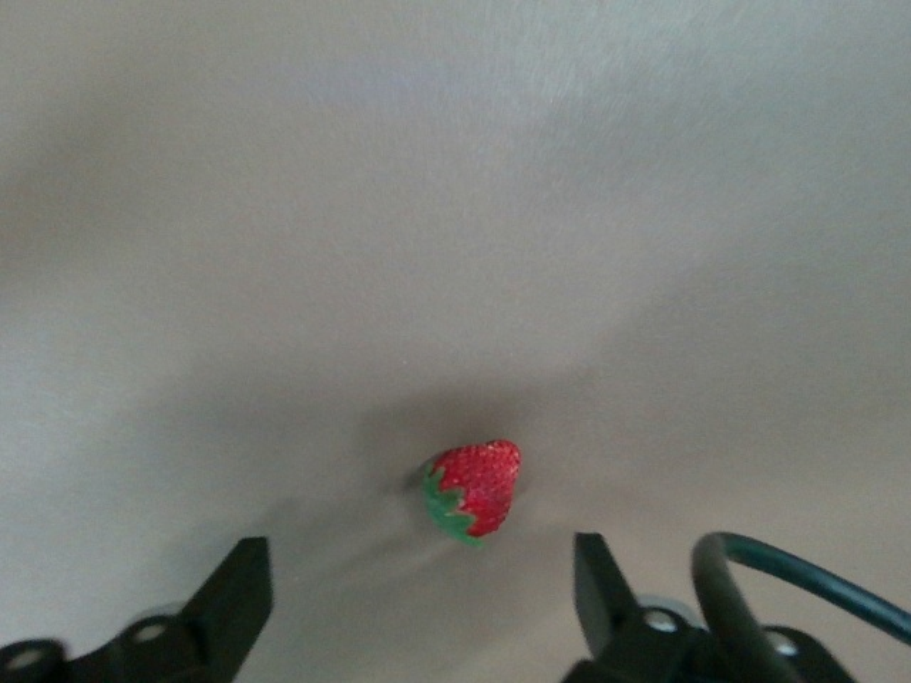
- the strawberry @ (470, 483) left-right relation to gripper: Right
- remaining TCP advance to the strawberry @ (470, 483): 2.3 cm
